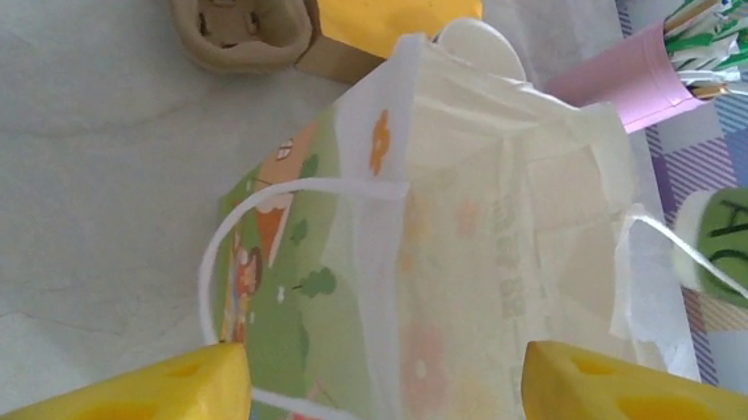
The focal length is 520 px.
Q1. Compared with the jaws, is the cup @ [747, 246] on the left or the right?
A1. right

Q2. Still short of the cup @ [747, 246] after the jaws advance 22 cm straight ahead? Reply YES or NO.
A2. NO

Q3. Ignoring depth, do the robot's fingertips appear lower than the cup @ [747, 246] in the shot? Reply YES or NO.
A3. YES

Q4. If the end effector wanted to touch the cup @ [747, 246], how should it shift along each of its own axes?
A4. 18.8 cm right / 7.7 cm down / 15.3 cm forward

